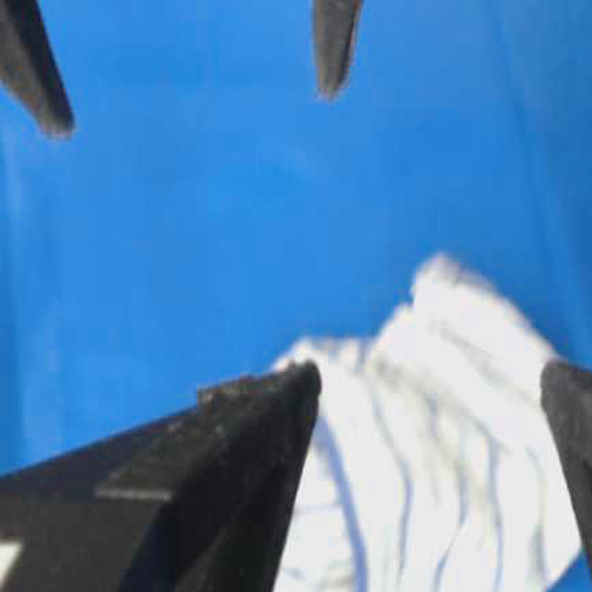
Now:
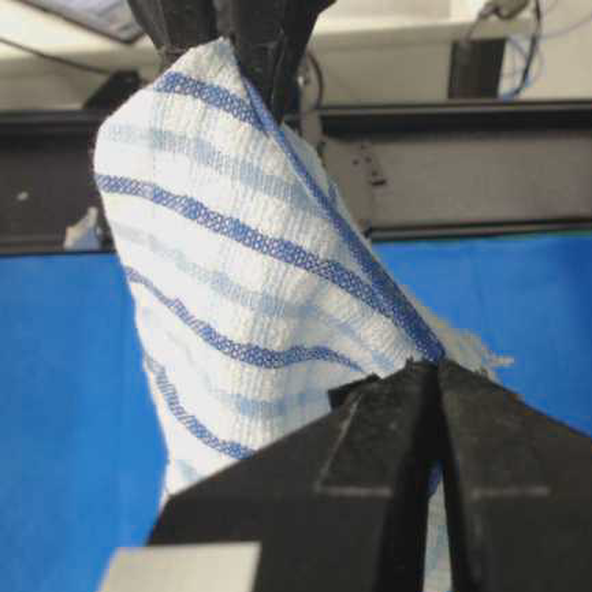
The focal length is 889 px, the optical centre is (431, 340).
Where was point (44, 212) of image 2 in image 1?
out of view
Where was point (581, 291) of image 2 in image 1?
out of view
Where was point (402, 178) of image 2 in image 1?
out of view
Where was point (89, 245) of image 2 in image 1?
out of view
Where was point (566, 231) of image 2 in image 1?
out of view
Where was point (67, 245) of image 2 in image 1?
out of view
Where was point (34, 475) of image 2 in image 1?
out of view
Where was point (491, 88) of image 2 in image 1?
out of view
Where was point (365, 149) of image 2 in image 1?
out of view
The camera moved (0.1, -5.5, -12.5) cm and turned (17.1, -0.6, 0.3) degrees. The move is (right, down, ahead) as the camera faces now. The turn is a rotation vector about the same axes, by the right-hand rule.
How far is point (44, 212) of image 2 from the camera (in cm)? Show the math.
In image 1: out of view, so can't triangulate
Depth ~ 73.0 cm
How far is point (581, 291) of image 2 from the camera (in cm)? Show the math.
In image 1: out of view, so can't triangulate
Depth ~ 74.0 cm
